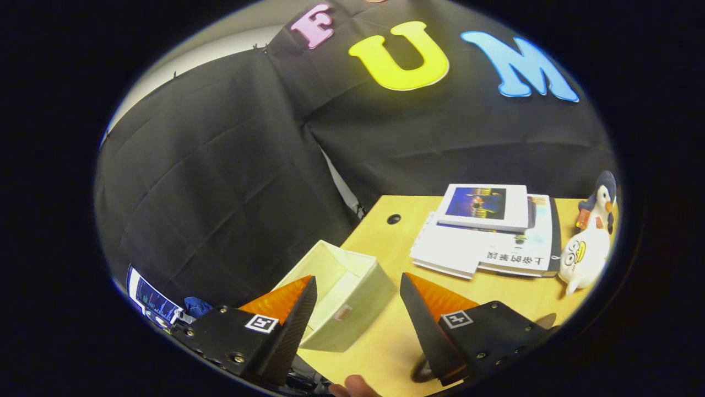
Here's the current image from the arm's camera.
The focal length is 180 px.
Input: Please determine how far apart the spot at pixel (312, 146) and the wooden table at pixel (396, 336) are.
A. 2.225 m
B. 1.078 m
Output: B
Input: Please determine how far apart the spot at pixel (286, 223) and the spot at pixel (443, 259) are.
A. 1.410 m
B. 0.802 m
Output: B
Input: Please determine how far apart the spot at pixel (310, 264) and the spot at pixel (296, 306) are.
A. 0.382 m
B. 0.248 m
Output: A
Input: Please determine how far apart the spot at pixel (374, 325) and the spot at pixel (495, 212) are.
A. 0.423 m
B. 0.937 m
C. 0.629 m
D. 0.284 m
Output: A
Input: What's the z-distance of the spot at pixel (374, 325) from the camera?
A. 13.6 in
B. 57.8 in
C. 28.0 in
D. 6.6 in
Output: A
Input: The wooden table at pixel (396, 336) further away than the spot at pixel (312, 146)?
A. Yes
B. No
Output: B
